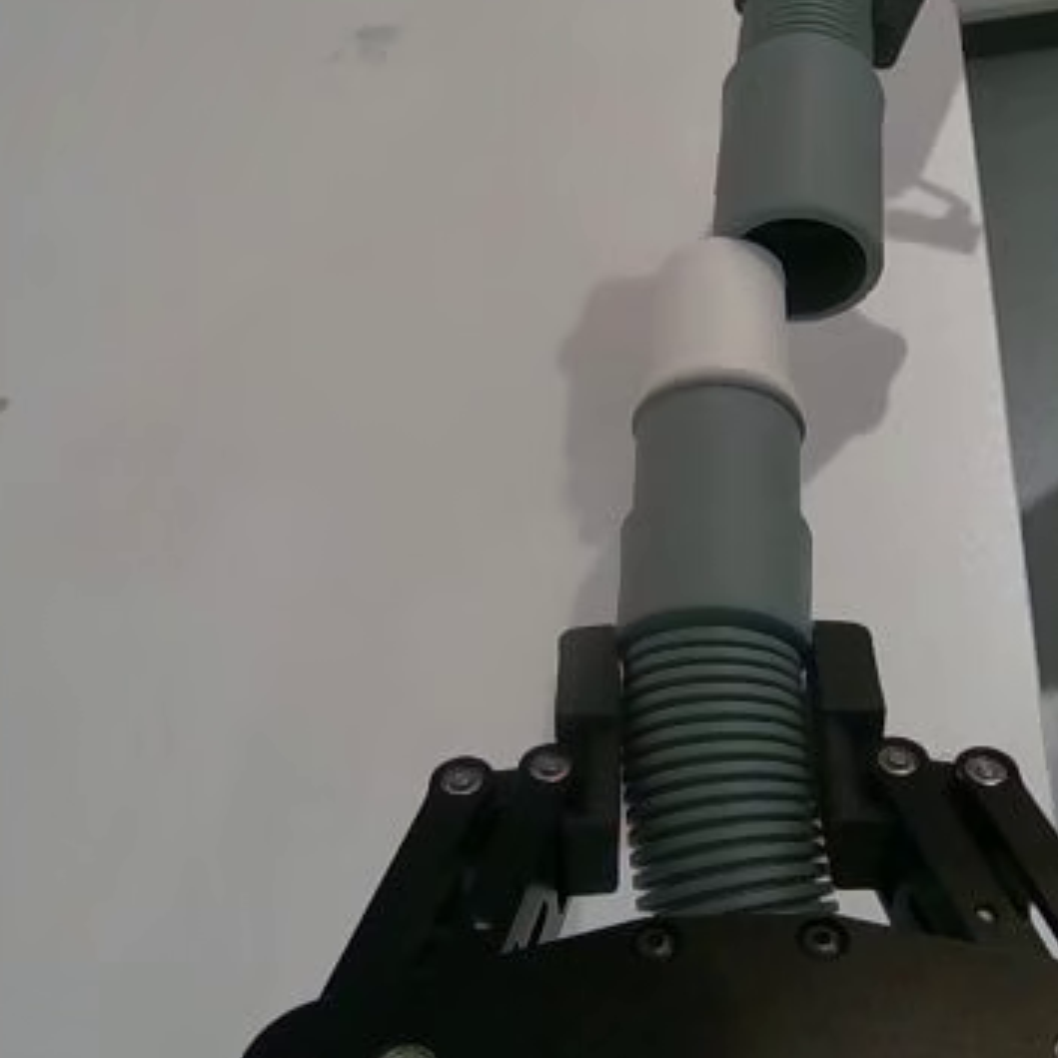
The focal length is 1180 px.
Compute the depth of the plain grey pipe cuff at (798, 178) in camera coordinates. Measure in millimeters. Around 210 millimeters.
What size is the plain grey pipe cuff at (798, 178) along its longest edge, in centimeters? Around 5.3 centimeters.
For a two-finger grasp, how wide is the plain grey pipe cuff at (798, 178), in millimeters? Around 30 millimeters.
